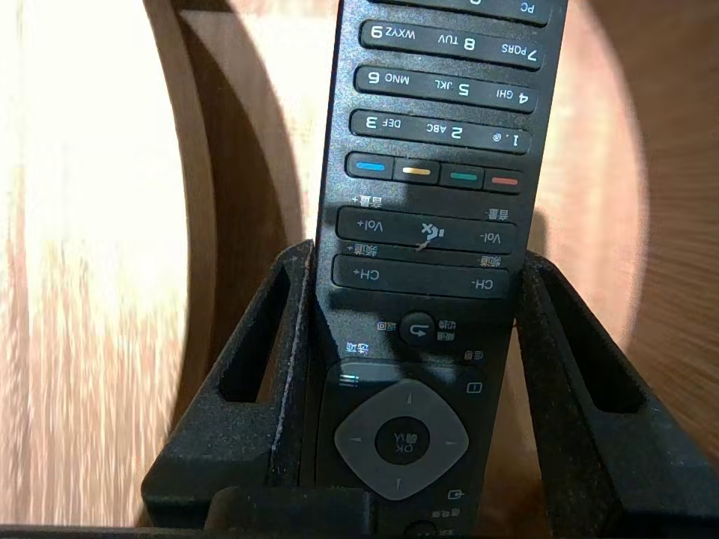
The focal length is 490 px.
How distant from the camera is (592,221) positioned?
21.2 centimetres

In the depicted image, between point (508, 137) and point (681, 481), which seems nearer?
point (681, 481)

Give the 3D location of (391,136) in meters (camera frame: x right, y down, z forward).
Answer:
(0.006, -0.026, 0.096)

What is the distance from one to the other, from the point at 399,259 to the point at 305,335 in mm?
24

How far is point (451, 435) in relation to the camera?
10.3cm

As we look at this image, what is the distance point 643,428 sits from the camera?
0.07 metres

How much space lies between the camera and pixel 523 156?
0.10 metres

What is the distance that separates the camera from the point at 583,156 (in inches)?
8.23

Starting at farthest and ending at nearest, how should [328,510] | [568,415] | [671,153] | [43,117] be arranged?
[671,153], [43,117], [568,415], [328,510]

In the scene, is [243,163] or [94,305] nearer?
[94,305]

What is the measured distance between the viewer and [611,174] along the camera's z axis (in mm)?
209

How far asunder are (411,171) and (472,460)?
63 mm

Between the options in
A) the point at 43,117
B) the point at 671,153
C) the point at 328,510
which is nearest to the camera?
the point at 328,510

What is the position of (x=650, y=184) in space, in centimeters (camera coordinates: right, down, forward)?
(12.3, -3.6, 20.2)

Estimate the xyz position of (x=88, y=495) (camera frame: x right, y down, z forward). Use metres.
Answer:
(-0.081, 0.067, 0.146)

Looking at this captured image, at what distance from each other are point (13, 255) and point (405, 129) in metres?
0.12

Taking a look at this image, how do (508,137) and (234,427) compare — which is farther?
(508,137)

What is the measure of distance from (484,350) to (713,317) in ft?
0.37

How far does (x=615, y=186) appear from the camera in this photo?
21.0cm

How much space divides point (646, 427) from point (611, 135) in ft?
0.58

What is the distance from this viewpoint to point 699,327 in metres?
0.17

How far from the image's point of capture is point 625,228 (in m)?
0.21

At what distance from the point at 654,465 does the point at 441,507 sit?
0.06 metres
